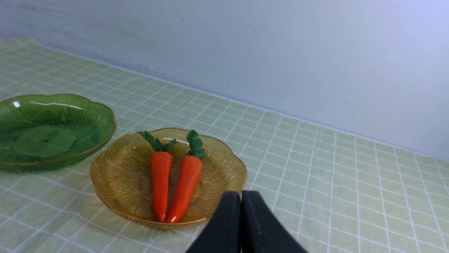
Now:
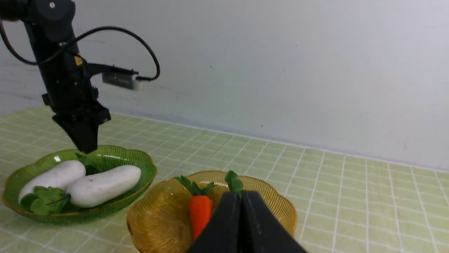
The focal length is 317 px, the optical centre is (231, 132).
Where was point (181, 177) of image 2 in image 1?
[145, 132]
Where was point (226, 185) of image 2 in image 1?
[187, 143]
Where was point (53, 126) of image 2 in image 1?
[13, 65]
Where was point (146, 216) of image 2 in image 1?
[109, 167]
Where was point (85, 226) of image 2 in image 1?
[48, 172]
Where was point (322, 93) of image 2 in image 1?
[286, 61]
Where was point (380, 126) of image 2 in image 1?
[334, 98]
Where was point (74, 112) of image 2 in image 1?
moved
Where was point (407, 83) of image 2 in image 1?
[363, 61]
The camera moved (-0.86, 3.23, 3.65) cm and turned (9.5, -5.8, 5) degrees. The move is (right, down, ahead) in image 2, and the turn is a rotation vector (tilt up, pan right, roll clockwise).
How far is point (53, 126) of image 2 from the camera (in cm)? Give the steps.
Same point in image 1: (13, 65)
Lens distortion: small
Corrected for the turn = (13, 65) rotated by (-9.5, 5.8, -5) degrees = (58, 137)
Parallax in y = 137 - 126 = 11 px
Pixels from centre = 137 - 132 = 5 px
Depth = (focal length * move down - pixels from centre * move ahead) / parallax = (317 * 3.23 - 5 * 3.65) / 11 = (1023.91 - 18.25) / 11 = 1005.66 / 11 = 91.4 cm
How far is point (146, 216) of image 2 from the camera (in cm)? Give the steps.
Same point in image 1: (109, 167)
Lens distortion: small
Corrected for the turn = (109, 167) rotated by (-9.5, 5.8, -5) degrees = (147, 229)
Parallax in y = 229 - 216 = 13 px
Pixels from centre = 229 - 132 = 97 px
Depth = (focal length * move down - pixels from centre * move ahead) / parallax = (317 * 3.23 - 97 * 3.65) / 13 = (1023.91 - 354.05) / 13 = 669.86 / 13 = 51.5 cm
